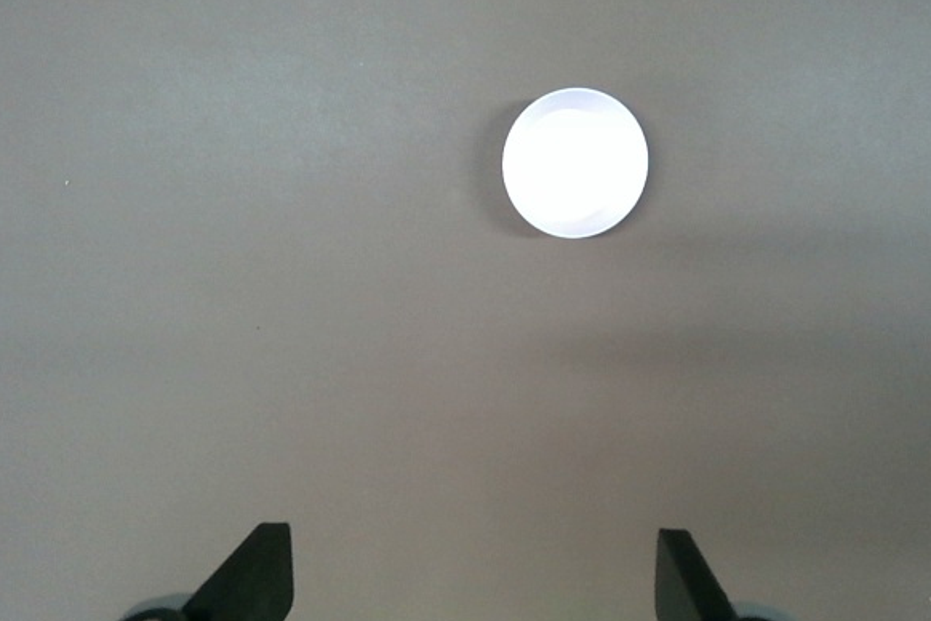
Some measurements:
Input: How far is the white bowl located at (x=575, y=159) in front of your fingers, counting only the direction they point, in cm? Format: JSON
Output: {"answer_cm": 39.1}
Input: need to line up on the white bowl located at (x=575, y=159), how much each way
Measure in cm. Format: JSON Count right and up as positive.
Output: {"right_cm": 6.3, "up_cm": 17.7}
